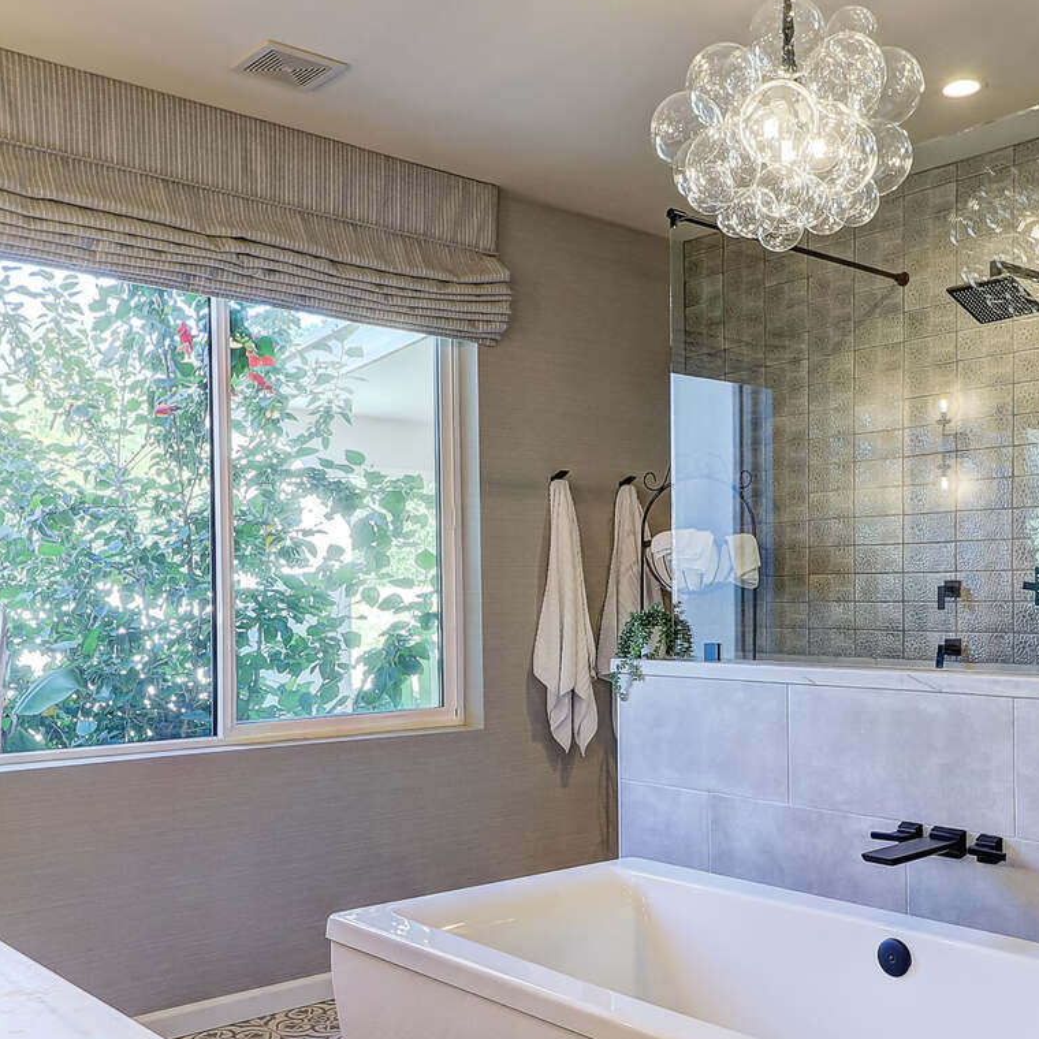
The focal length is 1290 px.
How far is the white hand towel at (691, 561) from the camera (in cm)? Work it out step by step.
Endpoints: (648, 561), (734, 561)
Physical span ≈ 23.9 cm
Span in pixels = 734 − 648 = 86 px
Distance = focal length × physical span ÷ span in pixels = 1290 × 23.9 ÷ 86 = 358.5 cm
